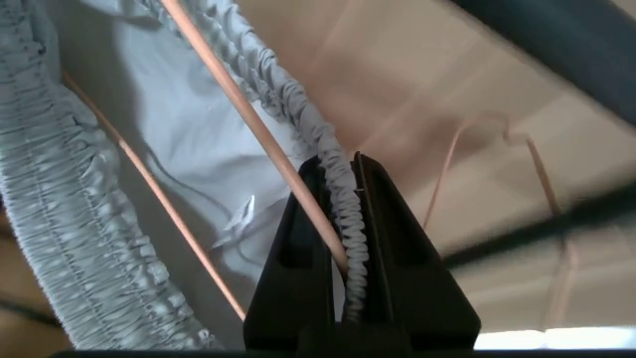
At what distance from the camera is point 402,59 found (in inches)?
17.55

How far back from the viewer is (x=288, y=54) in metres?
0.479

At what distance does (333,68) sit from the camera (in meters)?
0.482

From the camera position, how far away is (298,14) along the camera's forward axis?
0.419 metres

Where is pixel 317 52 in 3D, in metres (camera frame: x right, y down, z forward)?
(0.000, -0.180, 0.463)

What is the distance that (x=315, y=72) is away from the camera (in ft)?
1.621

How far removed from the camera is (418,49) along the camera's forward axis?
1.405 feet

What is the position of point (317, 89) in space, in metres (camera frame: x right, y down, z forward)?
(0.001, -0.144, 0.523)

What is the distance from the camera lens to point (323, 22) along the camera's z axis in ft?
1.388

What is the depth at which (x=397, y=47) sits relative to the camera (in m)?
0.432

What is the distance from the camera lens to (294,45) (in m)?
0.461
